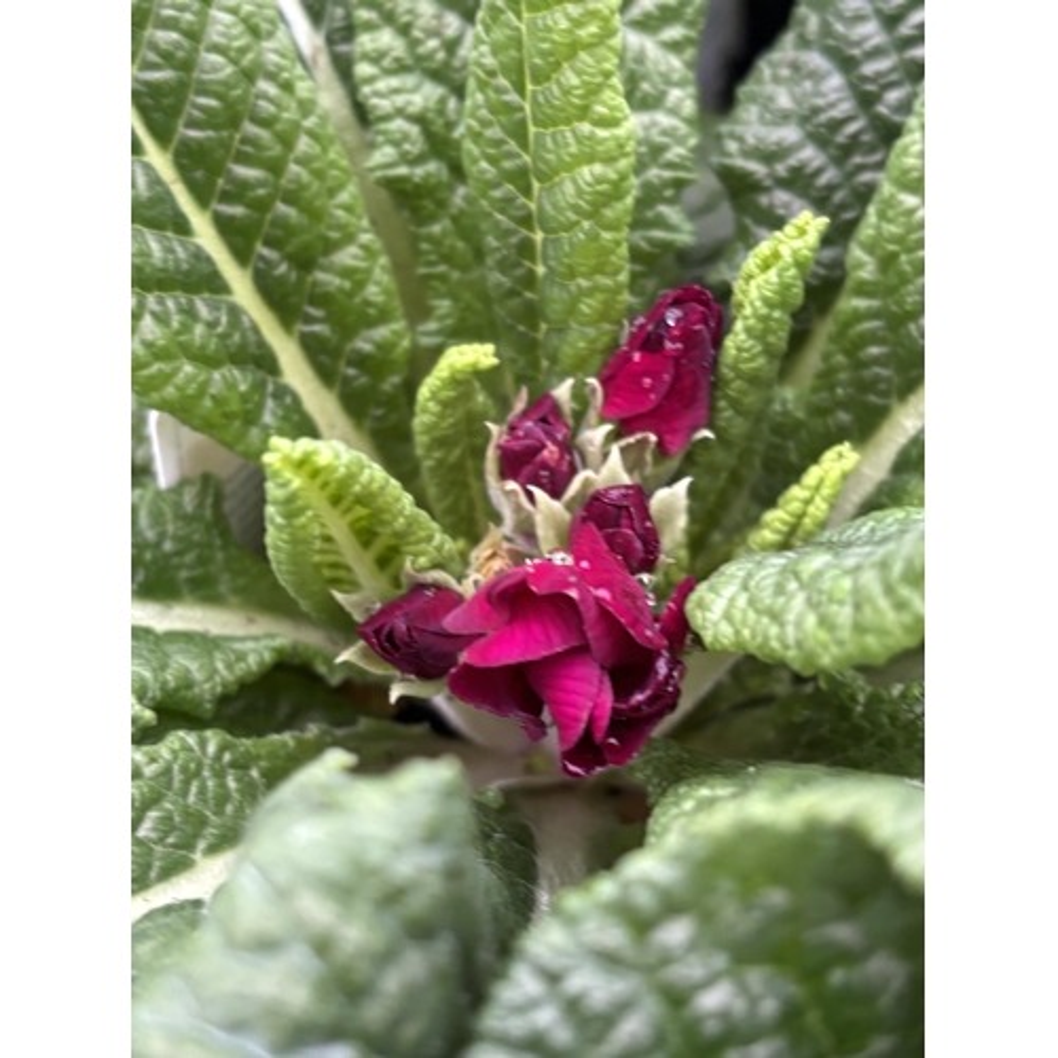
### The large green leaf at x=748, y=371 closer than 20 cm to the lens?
nope

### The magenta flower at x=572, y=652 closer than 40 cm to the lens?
yep

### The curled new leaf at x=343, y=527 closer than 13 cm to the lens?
nope

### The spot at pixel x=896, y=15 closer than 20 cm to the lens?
nope

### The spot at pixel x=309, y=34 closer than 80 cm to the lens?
yep

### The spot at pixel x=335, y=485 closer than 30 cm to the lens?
yep

